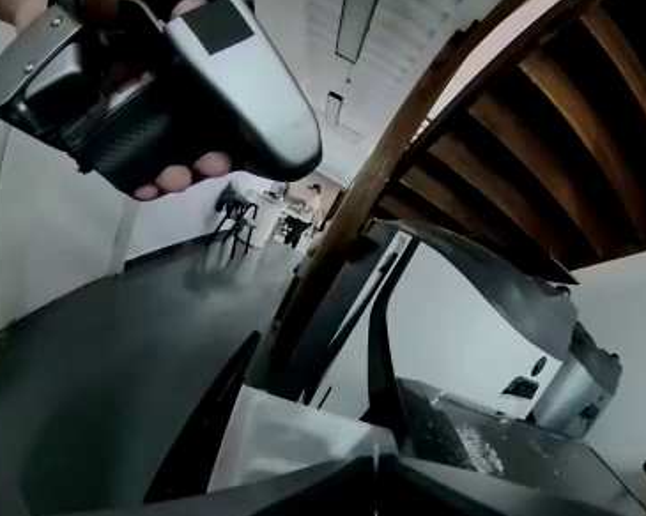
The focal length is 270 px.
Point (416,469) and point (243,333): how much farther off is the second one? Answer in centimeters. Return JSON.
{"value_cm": 173.8}

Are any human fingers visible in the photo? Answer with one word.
Yes

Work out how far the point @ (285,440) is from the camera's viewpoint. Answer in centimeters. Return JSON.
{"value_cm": 18.1}

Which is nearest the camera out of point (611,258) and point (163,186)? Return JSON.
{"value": "point (163,186)"}

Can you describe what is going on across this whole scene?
This is a wide, tilted view of an indoor room with white walls and a dark floor, with dark gripper fingers at the bottom around a pale boxy object. A hand holds a grey and black device at the upper left, and a white and grey machine stands at the right beneath wooden slats. Farther back there are dark stools, a white counter and what looks like people.

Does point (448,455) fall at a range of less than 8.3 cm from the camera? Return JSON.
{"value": false}

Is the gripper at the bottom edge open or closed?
Open, with its fingers apart

